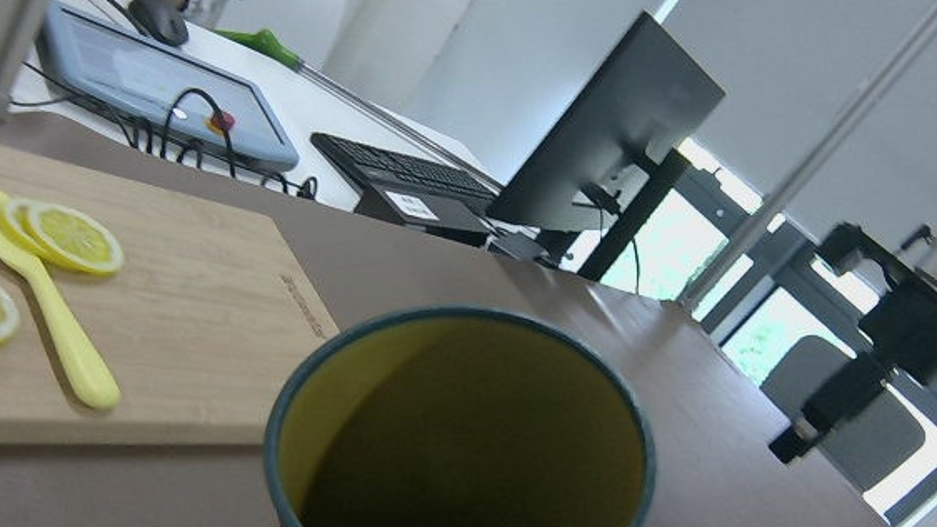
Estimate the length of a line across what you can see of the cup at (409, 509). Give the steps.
True size ≈ 7.2 cm
Endpoints: (275, 509), (646, 509)
Size in the image = 646 - 275 = 371 px
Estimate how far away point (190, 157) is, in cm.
90.5
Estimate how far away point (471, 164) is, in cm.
175.1
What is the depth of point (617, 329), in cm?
111.3
